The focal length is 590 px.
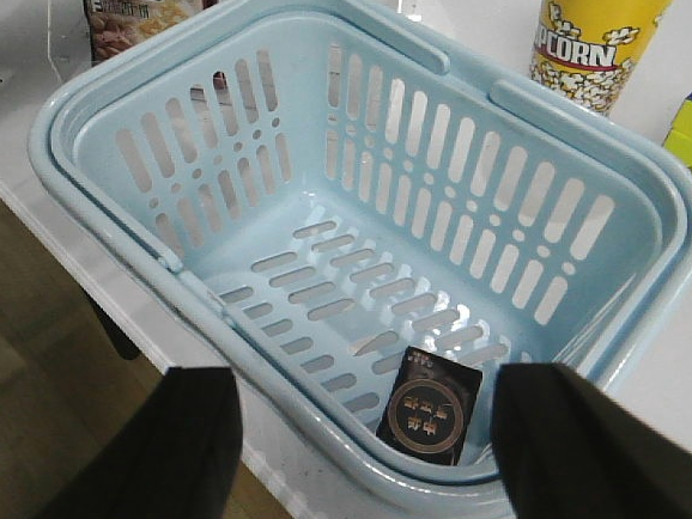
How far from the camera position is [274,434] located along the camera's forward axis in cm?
40.3

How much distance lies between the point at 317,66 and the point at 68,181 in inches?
7.90

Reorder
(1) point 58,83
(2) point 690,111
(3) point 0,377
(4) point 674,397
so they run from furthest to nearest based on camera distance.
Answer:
(3) point 0,377 → (1) point 58,83 → (2) point 690,111 → (4) point 674,397

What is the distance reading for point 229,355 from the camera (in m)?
0.239

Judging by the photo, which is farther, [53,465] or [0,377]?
[0,377]

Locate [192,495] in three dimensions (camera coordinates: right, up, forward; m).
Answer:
(-0.020, -0.031, 0.080)

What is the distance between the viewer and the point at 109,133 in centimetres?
34.0

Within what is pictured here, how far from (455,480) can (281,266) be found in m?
0.291

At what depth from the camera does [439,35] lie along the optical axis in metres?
0.356

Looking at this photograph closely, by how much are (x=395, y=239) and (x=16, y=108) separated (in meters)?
0.408

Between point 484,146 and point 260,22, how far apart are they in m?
0.169

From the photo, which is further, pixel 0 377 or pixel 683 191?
pixel 0 377

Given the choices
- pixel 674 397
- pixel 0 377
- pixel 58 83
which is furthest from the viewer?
pixel 0 377

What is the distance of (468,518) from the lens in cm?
20.8

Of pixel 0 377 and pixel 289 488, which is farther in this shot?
pixel 0 377

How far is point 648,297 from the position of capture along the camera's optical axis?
0.834ft

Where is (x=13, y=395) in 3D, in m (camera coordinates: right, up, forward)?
(-0.688, -0.281, 1.245)

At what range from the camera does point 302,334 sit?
43.9 cm

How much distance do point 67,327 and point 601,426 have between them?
4.661 feet

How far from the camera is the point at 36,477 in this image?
1.147 m

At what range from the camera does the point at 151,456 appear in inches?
3.44

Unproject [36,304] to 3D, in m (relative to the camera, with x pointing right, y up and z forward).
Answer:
(-0.710, -0.103, 1.374)

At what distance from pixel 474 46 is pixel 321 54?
31.8 cm
